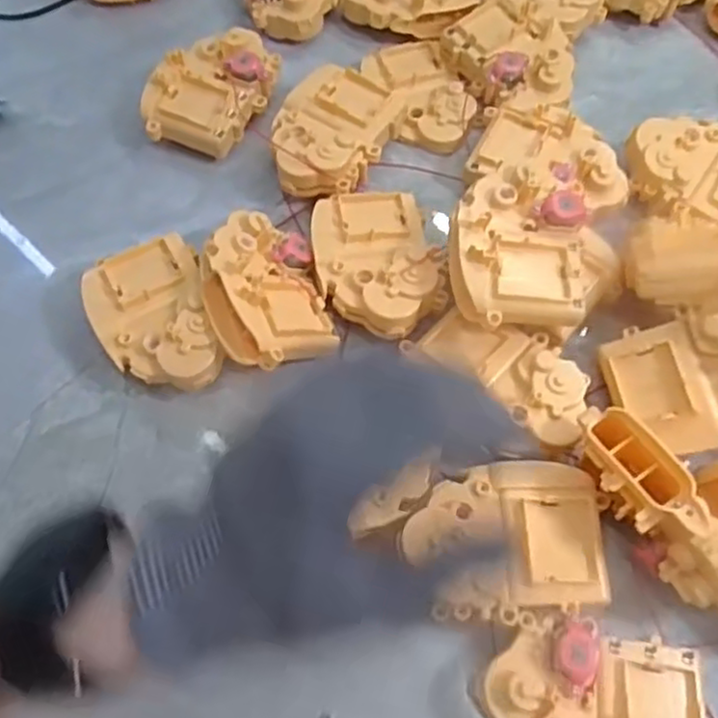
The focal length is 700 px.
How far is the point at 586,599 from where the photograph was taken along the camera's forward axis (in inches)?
13.15

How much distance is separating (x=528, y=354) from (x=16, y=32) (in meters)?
0.465

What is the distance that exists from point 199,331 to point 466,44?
27.6 centimetres

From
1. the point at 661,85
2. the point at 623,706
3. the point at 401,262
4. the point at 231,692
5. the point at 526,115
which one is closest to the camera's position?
the point at 623,706

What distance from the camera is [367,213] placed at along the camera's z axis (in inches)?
16.59

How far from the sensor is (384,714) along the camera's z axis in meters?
0.342

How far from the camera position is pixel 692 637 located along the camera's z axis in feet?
1.146

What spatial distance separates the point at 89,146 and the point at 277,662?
14.46 inches

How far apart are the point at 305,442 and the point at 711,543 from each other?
7.91 inches

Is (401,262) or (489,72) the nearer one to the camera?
(401,262)

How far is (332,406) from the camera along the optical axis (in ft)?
0.702

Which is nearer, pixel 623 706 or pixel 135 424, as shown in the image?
pixel 623 706

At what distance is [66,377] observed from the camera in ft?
1.360

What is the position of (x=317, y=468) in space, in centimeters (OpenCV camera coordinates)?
(-1.2, 3.2, 20.9)

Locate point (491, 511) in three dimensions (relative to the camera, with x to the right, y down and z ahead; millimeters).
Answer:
(66, 75, 348)

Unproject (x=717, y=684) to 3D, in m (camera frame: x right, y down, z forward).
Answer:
(0.172, 0.156, 0.342)

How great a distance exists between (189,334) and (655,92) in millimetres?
374

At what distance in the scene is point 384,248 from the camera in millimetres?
408

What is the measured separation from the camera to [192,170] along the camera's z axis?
0.474 meters

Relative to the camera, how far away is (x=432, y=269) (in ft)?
1.290

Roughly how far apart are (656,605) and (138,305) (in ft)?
1.049

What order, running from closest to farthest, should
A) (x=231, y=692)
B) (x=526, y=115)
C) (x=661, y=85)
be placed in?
(x=231, y=692)
(x=526, y=115)
(x=661, y=85)
